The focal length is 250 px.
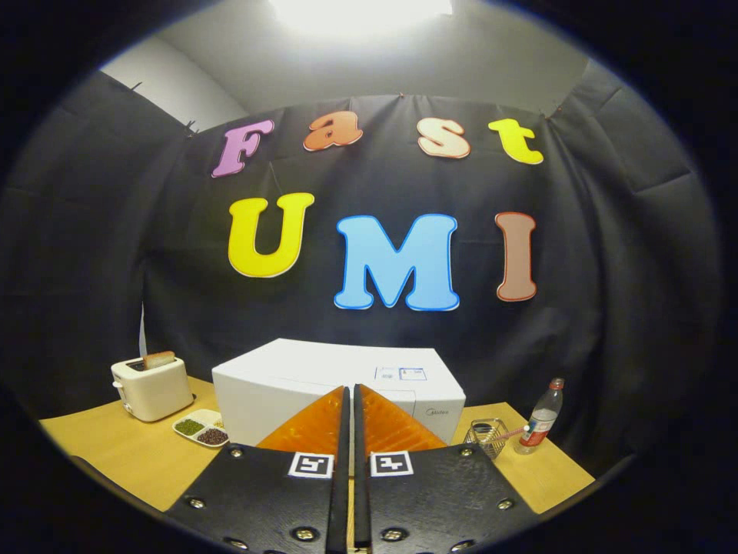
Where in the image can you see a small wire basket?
(488, 437)

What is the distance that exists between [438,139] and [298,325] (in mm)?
818

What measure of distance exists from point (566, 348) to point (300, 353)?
0.772 m

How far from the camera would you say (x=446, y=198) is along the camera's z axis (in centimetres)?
67.0

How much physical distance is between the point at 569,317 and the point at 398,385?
2.059 ft

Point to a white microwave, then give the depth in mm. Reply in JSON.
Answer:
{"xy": [287, 377], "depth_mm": 343}

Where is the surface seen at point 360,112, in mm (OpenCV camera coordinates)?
(-19, -723, 769)

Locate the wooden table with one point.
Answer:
[124,454]

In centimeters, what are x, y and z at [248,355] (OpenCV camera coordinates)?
(-23.4, 17.5, 42.9)

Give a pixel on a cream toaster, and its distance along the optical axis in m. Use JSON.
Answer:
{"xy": [152, 387], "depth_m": 0.369}

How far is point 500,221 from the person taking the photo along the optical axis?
647 millimetres

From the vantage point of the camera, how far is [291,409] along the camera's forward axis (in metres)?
0.299

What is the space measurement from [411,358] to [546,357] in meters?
0.475

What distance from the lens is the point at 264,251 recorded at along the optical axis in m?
0.710

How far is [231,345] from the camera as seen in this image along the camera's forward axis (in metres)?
0.692

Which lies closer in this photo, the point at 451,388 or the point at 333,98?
the point at 451,388

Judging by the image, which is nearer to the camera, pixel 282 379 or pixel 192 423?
pixel 282 379

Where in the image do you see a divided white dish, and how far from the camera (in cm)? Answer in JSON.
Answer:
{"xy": [201, 427], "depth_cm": 39.5}

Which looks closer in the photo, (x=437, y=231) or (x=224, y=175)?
(x=437, y=231)

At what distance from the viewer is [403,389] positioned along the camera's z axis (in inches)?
12.69

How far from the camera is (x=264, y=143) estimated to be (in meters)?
0.795

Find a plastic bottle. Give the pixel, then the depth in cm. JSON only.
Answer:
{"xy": [540, 419], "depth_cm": 33.0}

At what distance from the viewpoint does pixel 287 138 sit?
787 mm
